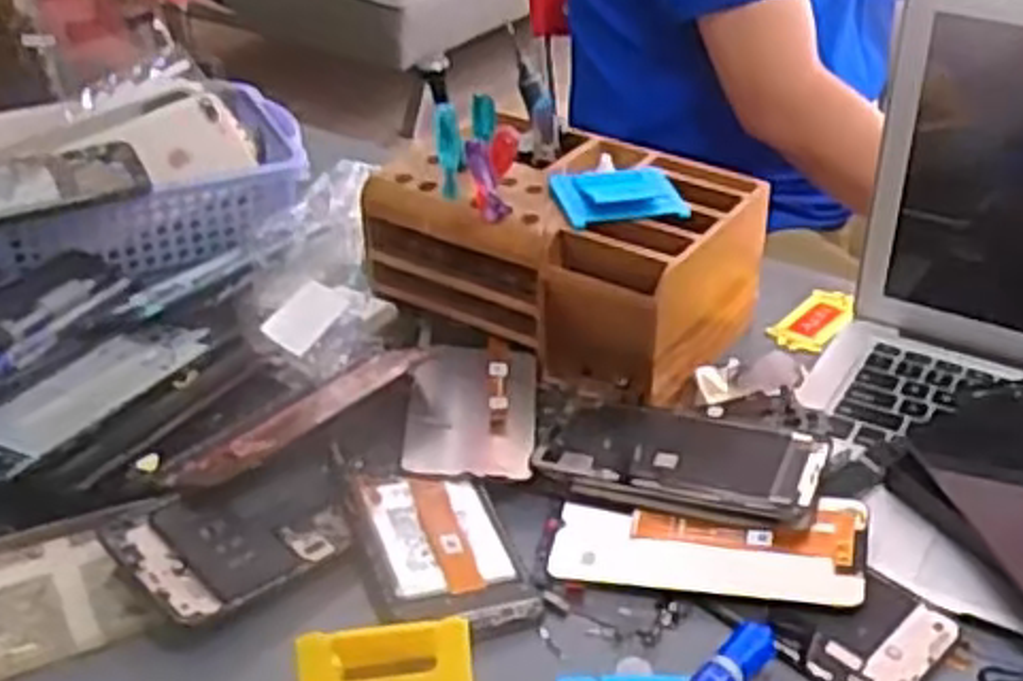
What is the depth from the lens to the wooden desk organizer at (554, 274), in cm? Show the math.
Opposite edges: (362, 201), (755, 306)
Real size across the view ~ 25.2 cm
Apparent size = sqrt((755 - 362)**2 + (306 - 201)**2) = 407 px
Focal length ~ 1180 px
Depth = focal length * real size / apparent size = 1180 * 25.2 / 407 = 73.1 cm
